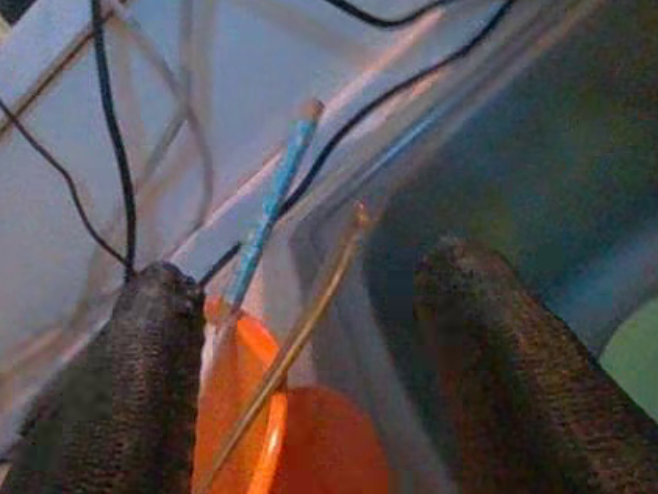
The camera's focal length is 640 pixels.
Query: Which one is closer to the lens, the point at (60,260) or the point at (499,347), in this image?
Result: The point at (499,347) is nearer the lens.
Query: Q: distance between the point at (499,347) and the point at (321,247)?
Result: 327 millimeters
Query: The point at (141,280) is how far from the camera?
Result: Around 93 millimeters.
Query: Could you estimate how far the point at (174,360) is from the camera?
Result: About 76 millimeters.
